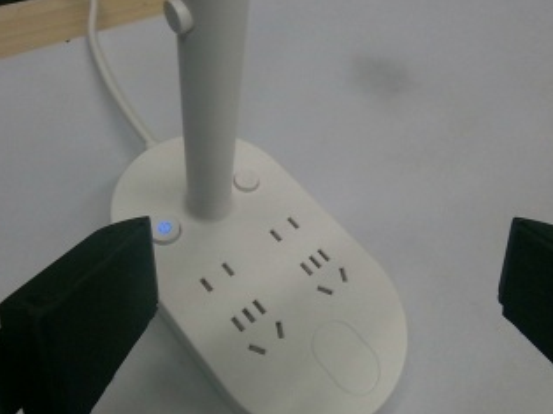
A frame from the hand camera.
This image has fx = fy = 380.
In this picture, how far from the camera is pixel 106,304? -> ~0.072 m
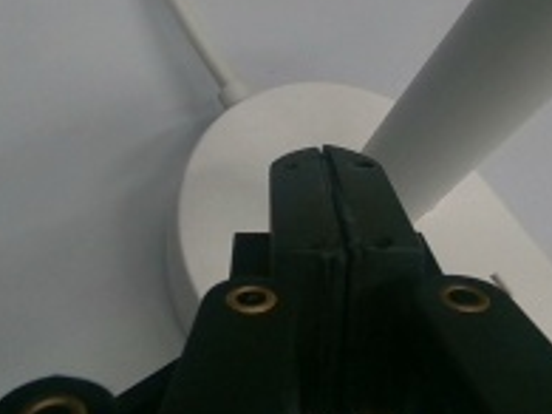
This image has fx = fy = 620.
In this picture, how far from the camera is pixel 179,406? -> ~0.056 m
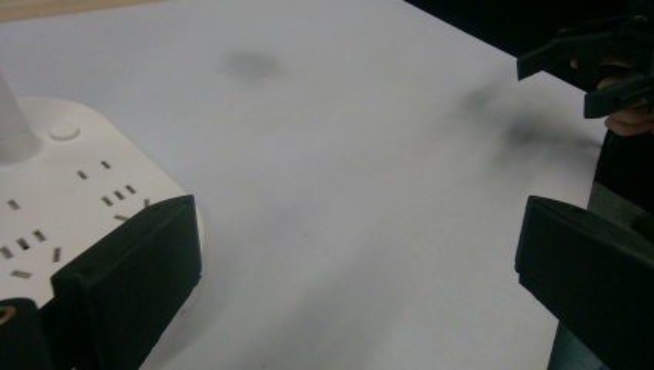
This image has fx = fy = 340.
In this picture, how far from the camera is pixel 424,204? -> ~0.276 m
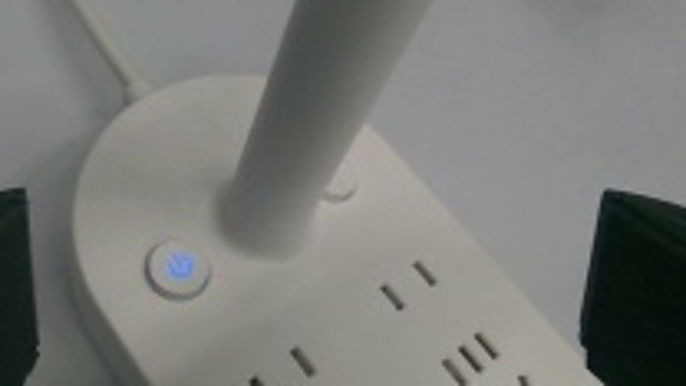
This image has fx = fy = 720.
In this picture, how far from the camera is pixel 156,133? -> ~0.194 m
